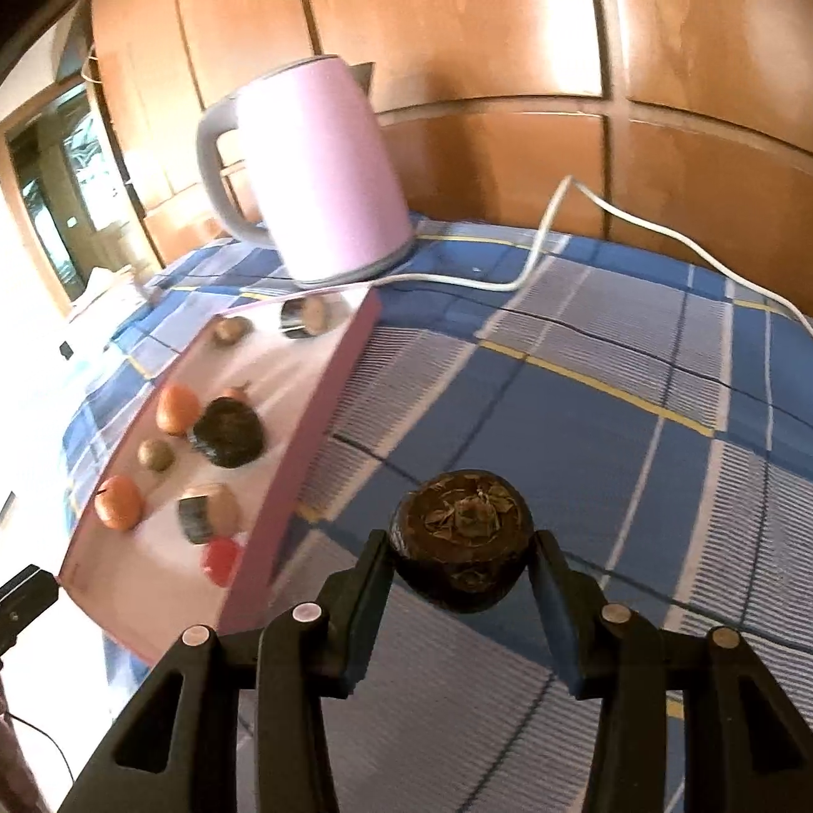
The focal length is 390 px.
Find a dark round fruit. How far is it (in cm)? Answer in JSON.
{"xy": [459, 535], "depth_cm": 10.5}
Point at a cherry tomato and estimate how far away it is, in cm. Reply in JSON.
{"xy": [219, 557], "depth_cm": 15.6}
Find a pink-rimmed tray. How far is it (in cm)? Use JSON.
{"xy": [296, 393], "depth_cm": 25.4}
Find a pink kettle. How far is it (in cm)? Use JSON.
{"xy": [324, 182], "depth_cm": 27.2}
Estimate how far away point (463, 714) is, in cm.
12.6
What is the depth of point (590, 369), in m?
0.237
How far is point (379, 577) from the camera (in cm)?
9.5
